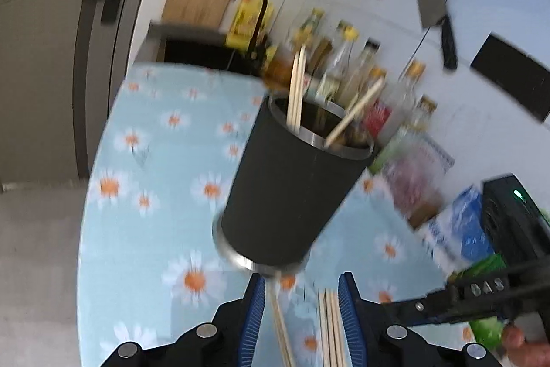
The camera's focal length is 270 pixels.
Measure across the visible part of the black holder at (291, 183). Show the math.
Actual size ≈ 9.3 cm
Edges: (239, 166), (339, 206)
Size in the image = √((339 - 239)² + (206 - 166)²) = 108 px
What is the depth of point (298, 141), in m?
0.181
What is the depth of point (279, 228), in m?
0.234
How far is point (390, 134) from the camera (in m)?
0.501
